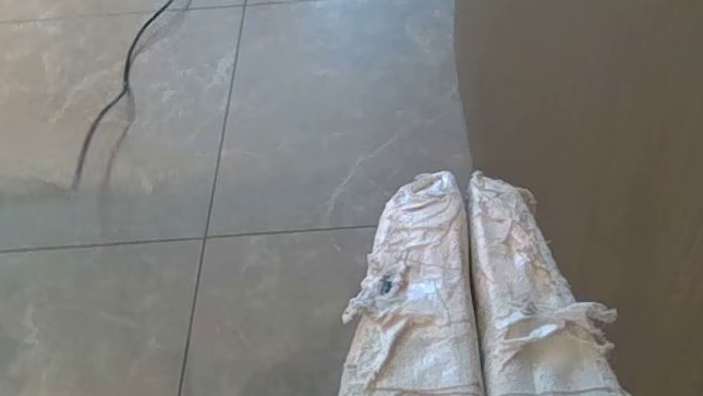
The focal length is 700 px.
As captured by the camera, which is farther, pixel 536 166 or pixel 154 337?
pixel 154 337

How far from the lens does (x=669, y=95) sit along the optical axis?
31.9cm

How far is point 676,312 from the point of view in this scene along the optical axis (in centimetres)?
32.1

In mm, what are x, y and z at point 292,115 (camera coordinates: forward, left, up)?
(1204, 99, 137)

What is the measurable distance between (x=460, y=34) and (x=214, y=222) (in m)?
0.477

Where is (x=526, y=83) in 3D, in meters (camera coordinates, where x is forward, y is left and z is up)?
(0.627, -0.156, 0.102)

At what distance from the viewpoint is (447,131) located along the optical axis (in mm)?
1140

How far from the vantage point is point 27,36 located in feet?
4.719

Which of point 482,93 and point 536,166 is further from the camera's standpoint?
point 482,93

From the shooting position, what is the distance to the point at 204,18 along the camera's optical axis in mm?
1433

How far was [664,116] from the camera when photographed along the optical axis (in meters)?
0.326

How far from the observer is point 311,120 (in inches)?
46.73

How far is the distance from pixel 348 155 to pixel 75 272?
43.2cm

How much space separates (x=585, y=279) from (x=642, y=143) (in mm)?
139

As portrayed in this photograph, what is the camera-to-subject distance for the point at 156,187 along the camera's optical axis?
3.637 ft

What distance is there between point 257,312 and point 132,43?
0.706m

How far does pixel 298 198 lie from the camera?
1067 mm

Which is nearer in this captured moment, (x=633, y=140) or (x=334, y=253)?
(x=633, y=140)

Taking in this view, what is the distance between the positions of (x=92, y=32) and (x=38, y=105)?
22.1cm

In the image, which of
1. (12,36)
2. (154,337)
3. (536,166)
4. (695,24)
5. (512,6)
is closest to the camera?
(695,24)

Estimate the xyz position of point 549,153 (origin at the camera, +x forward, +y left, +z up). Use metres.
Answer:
(0.552, -0.156, 0.035)

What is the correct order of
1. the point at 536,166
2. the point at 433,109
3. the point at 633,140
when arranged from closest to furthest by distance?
1. the point at 633,140
2. the point at 536,166
3. the point at 433,109

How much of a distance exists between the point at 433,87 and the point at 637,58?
0.869 m
